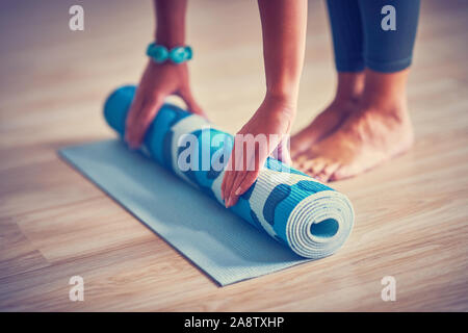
If I'm looking through this camera, how far away is the bracelet located at column 169, row 54? Round it. Reply in plain English.
1.8 m or so.

Can you tell me which is farther away, the surface at column 406, row 30 or the surface at column 154, row 264? Reply in plain English.
I'd go with the surface at column 406, row 30.

Can you tell me which is farther away, the surface at column 181, row 286 or the teal yoga mat located at column 197, row 201? Reply in plain English.
the teal yoga mat located at column 197, row 201

How far into the scene is the surface at column 89, row 144, counting from the camera? Round it. Reply in plain English.
About 1.9 m.

Straight-line distance, the bracelet located at column 169, row 54 to the surface at column 154, row 264? Round it. Reply in plain English.
It's about 0.5 m.

